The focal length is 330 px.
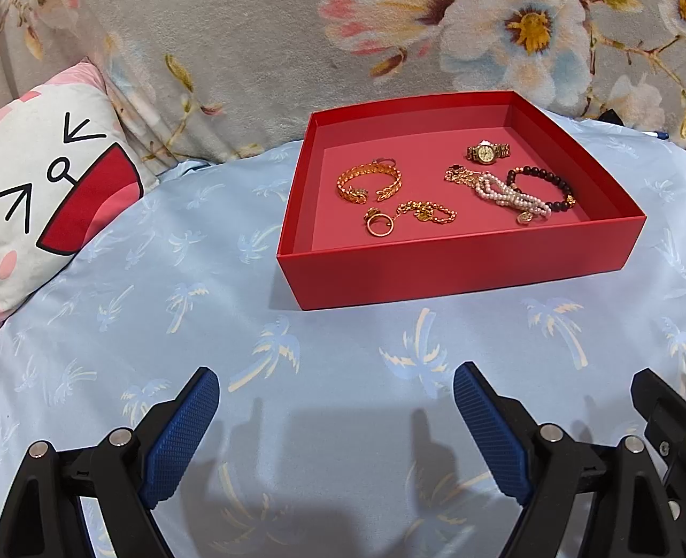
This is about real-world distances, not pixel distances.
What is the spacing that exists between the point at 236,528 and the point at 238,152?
49.2 centimetres

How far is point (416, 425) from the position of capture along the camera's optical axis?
0.140m

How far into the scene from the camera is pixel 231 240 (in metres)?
0.285

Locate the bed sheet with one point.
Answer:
[280,356]

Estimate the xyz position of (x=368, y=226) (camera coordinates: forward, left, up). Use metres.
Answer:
(0.252, -0.020, 0.041)

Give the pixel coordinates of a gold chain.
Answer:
(427, 211)

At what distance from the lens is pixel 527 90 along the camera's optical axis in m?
0.344

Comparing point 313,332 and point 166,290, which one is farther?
point 166,290

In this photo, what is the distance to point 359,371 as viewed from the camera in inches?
6.66

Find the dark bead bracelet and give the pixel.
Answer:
[545,190]

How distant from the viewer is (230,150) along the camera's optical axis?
0.468 meters

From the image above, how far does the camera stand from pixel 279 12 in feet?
0.990

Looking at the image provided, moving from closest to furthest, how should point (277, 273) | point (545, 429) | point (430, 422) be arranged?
1. point (545, 429)
2. point (430, 422)
3. point (277, 273)

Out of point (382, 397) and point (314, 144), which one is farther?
point (314, 144)

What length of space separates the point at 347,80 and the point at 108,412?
44.2 centimetres

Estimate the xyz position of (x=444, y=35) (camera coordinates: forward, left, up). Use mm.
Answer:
(310, -127, 300)

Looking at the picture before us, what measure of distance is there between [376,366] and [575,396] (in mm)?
109

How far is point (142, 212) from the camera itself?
35.8cm

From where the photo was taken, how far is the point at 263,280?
9.41 inches

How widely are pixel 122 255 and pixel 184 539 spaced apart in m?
0.315
